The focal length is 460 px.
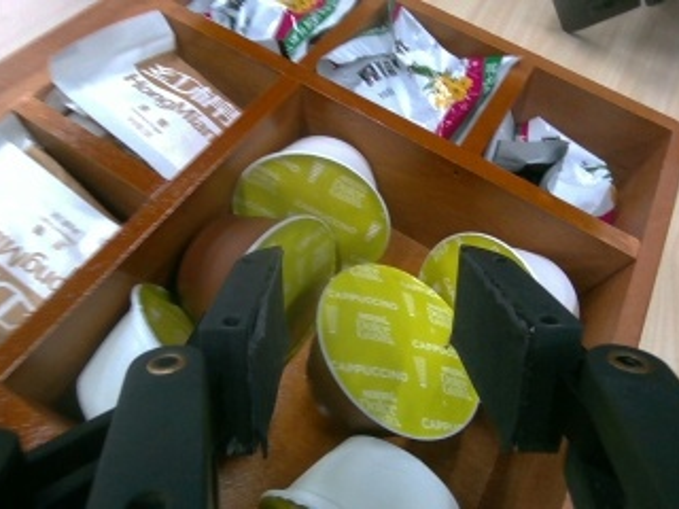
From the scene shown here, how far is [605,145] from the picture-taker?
0.593ft

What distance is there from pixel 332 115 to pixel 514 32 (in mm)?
173

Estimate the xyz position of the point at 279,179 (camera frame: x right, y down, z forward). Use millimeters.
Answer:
(-19, -24, 144)

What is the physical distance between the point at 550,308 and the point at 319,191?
0.281 ft

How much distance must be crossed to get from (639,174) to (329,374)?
140 mm

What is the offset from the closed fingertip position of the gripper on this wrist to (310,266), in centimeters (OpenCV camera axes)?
(-1.5, -0.4, 2.9)

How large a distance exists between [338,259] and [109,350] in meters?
0.076

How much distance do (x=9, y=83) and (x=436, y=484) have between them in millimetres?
171

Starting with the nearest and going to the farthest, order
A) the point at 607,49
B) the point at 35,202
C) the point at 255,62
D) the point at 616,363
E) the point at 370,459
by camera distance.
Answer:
the point at 616,363, the point at 370,459, the point at 35,202, the point at 255,62, the point at 607,49

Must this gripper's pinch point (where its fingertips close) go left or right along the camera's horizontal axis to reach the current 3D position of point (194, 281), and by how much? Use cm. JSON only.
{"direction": "left", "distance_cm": 4.8}

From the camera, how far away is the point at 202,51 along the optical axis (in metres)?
0.167

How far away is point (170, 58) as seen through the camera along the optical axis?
0.169 meters

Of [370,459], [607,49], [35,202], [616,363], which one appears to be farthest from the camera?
[607,49]

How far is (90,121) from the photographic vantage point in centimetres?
14.2

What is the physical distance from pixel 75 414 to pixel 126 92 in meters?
0.102

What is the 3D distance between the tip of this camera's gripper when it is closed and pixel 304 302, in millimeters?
37

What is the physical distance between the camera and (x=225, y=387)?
0.234 feet

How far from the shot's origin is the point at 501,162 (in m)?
0.152

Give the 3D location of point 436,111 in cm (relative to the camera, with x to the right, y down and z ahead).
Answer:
(3.6, -5.3, 17.1)

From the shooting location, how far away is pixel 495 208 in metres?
0.152

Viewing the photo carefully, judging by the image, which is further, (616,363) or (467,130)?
(467,130)

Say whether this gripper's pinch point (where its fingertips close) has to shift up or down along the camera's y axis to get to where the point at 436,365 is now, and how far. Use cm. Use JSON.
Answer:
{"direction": "down", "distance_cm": 2.4}

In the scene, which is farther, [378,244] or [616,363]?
[378,244]

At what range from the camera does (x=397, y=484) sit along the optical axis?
0.107 meters

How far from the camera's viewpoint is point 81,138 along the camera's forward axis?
0.134 meters

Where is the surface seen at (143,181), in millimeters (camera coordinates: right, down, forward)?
(-56, -21, 129)
